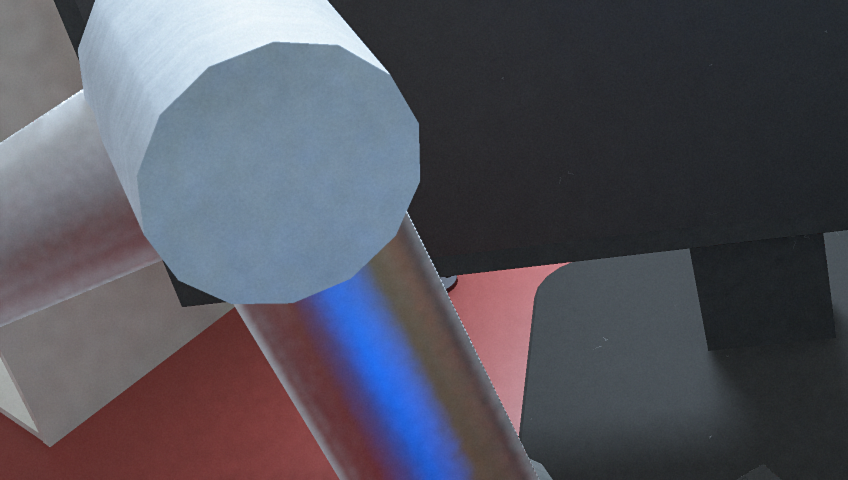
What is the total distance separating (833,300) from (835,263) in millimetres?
26

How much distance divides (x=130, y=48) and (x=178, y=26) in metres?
0.02

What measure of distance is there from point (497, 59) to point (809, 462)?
0.20 meters

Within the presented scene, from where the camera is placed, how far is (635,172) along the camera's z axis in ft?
2.14

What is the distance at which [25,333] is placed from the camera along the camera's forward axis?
76.3 centimetres

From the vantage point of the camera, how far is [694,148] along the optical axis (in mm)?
643

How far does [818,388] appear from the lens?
68.2cm

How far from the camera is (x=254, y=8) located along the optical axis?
1.166ft

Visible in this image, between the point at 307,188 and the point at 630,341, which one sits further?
the point at 630,341

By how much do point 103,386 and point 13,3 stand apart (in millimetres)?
200

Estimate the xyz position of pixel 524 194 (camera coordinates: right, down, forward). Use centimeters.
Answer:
(4.1, -1.9, 66.7)

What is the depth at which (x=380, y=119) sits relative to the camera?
14.08 inches

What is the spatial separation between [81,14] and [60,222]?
24.2cm

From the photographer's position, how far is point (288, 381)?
1.365 feet

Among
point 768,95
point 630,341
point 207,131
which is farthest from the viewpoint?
point 630,341

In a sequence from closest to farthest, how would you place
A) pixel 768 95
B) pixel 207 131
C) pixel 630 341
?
pixel 207 131, pixel 768 95, pixel 630 341

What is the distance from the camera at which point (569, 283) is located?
780 millimetres

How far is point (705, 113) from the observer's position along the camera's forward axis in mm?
633

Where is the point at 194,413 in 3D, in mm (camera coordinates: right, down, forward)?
(-111, 84, 786)

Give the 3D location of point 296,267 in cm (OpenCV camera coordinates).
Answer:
(-2.9, 0.6, 36.8)

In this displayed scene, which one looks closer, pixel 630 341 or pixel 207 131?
pixel 207 131

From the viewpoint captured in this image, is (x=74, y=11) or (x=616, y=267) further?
(x=616, y=267)

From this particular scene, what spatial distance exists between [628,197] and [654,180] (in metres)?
0.01
